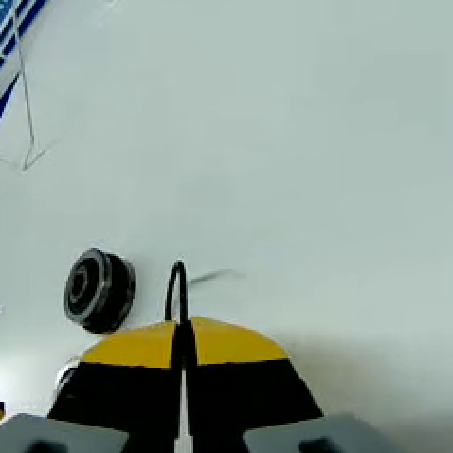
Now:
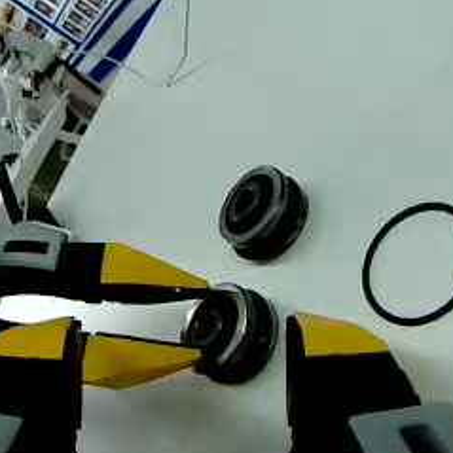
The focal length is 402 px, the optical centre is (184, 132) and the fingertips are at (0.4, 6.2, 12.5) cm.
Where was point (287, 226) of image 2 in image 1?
[117, 299]
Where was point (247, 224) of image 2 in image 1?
[83, 303]
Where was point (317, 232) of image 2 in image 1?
[147, 297]
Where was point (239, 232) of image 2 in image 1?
[79, 311]
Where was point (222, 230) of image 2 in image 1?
[67, 311]
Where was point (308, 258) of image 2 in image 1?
[141, 324]
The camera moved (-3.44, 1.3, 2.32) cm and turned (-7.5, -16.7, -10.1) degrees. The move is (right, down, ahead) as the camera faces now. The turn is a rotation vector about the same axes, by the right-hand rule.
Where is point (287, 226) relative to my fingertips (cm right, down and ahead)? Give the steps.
Same point in image 1: (117, 299)
Lens distortion: too large to triangulate
Depth ≈ 16.9 cm
Right of the camera ≈ 4.5 cm
Down from the camera ≈ 4.1 cm
From the fingertips = (right, down, depth) − fingertips = (4.5, 4.1, 16.9) − (0.4, 6.2, 12.5) = (4.1, -2.1, 4.4) cm
Would closing now pinch that exact spot? no
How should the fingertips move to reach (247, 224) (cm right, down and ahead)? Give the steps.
Same point in image 1: (83, 303)
Lens distortion: too large to triangulate
Depth ≈ 17.5 cm
Right of the camera = (x − centre x) × depth / focal length = (247 − 184) × 17.5 / 402 = 2.7 cm
Down from the camera = (y − centre y) × depth / focal length = (224 − 132) × 17.5 / 402 = 4.0 cm
From the fingertips = (right, down, depth) − fingertips = (2.7, 4.0, 17.5) − (0.4, 6.2, 12.5) = (2.3, -2.2, 5.0) cm
Would closing now pinch that exact spot? no
